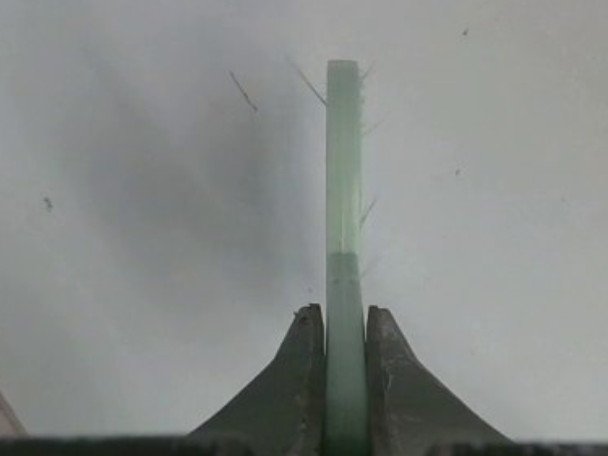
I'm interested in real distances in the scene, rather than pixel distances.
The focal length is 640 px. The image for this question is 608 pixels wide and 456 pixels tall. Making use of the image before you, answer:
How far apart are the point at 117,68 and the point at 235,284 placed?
0.457ft

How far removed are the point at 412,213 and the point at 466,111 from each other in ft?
0.20

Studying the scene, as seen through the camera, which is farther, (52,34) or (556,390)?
(52,34)

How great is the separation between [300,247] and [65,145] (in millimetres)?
152

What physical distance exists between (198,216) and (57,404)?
16.2 centimetres

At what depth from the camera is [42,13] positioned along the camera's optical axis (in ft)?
1.22

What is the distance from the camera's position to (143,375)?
399 millimetres

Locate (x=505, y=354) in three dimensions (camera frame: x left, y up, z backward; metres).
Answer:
(-0.111, -0.070, -0.341)

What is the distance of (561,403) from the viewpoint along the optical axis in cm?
33.7

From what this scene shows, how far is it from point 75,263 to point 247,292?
10.9cm

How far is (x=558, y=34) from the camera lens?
1.005ft

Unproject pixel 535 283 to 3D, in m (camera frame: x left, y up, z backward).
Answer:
(-0.124, -0.030, -0.330)

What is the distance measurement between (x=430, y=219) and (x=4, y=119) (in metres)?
0.26

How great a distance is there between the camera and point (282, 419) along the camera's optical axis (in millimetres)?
82

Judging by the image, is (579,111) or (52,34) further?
(52,34)

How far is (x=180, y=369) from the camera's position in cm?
39.2

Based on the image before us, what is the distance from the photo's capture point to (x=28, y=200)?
0.40 m

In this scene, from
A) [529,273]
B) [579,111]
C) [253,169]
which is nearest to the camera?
[579,111]

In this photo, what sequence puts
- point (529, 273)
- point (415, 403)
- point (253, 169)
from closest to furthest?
point (415, 403), point (529, 273), point (253, 169)

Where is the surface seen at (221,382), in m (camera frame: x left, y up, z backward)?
(0.049, -0.093, -0.387)

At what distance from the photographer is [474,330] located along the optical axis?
0.34m

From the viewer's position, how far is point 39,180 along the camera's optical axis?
0.39m

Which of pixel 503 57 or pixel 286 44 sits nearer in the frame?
pixel 503 57
